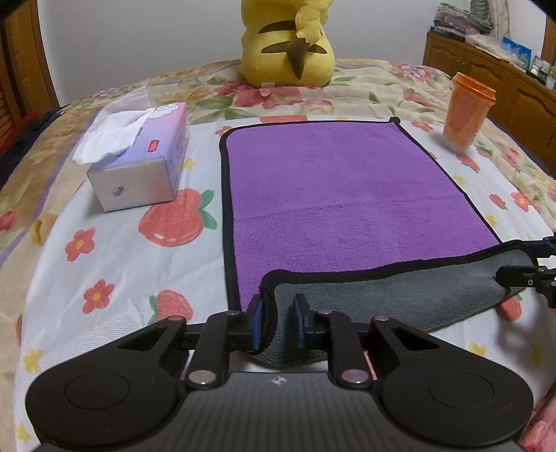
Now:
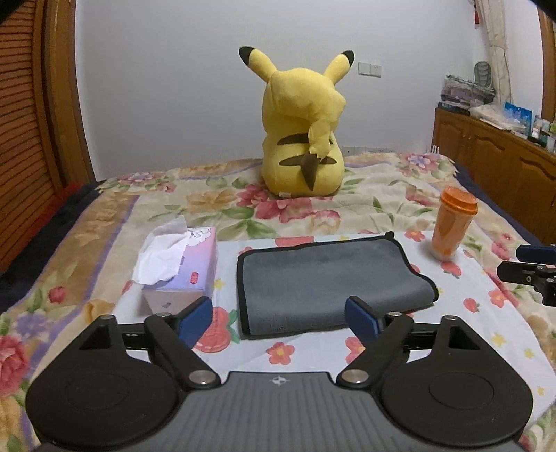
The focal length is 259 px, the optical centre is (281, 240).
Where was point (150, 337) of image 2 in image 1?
on the gripper
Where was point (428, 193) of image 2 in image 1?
[426, 97]
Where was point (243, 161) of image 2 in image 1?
[219, 63]
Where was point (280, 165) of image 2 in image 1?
[263, 53]
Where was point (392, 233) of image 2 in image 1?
[397, 119]
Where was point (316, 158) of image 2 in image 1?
[305, 43]
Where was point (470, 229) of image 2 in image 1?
[480, 132]
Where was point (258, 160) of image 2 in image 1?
[236, 60]
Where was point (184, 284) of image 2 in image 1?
[139, 154]
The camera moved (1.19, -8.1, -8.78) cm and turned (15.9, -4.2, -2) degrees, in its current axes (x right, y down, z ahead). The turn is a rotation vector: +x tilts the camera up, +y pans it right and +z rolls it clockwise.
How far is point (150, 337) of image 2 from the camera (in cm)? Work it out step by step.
In image 1: it moves with the camera, so can't triangulate
Depth ≈ 8.1 cm
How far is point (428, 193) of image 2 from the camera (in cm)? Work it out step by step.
In image 1: (426, 97)
Lens distortion: too large to triangulate
Depth ≈ 74.3 cm
